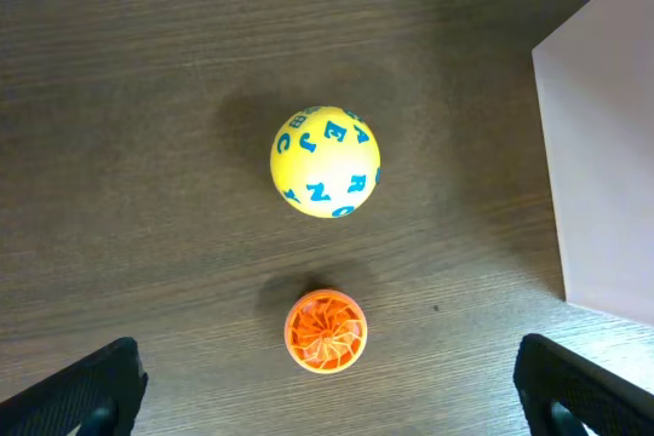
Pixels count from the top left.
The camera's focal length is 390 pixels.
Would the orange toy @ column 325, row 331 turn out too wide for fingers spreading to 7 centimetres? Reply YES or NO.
NO
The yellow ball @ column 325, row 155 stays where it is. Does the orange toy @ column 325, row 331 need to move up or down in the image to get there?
up
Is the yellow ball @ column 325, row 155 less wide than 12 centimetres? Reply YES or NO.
YES
